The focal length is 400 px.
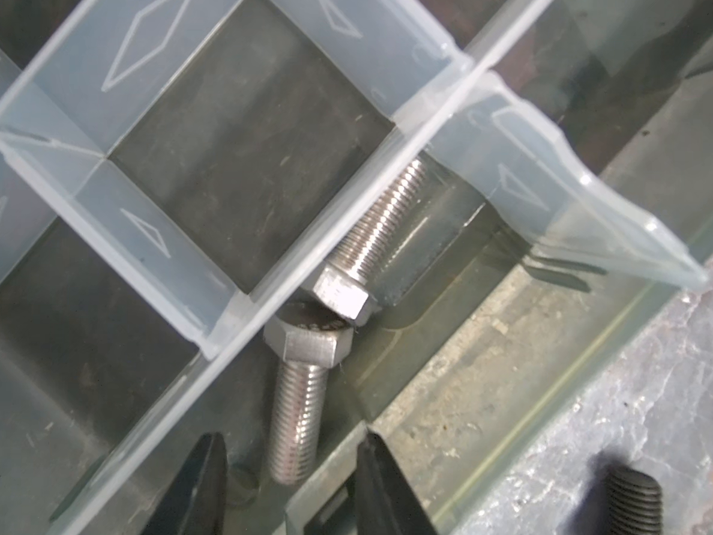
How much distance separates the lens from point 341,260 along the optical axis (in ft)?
0.37

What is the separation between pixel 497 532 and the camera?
16.0 cm

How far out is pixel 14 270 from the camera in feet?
0.39

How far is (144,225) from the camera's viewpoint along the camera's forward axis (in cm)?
10.0

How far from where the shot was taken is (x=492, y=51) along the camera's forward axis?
0.259ft

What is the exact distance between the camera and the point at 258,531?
0.14m

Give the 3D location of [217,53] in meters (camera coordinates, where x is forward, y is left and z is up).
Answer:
(0.121, 0.046, 0.066)

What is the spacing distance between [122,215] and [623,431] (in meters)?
0.18

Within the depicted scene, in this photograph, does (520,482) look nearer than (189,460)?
No

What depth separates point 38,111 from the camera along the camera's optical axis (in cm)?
7.2

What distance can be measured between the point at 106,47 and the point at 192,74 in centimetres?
4.5

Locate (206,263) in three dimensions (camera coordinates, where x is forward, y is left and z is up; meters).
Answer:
(0.122, 0.048, 0.001)

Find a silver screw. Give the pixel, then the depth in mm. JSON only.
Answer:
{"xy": [299, 406], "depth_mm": 121}

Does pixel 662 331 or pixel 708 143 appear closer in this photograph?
pixel 708 143

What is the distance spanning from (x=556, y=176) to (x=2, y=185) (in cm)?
12.6

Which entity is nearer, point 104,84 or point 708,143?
point 104,84

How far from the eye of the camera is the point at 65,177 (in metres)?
0.08

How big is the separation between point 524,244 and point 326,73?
84 millimetres
